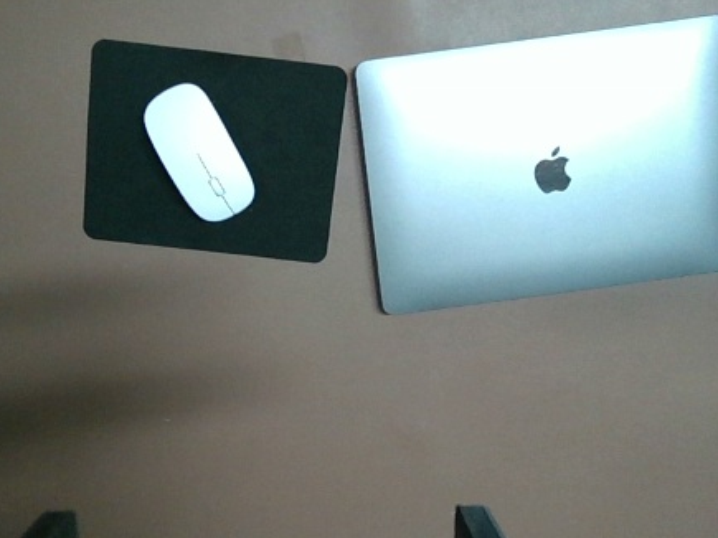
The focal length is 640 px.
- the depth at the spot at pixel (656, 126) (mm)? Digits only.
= 546
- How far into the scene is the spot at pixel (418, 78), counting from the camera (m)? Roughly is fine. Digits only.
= 0.52
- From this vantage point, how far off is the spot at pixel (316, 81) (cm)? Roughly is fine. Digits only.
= 52
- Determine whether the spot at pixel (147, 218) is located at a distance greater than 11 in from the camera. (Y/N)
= Y.
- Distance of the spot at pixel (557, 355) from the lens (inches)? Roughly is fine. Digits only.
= 23
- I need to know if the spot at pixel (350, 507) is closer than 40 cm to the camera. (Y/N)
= N.
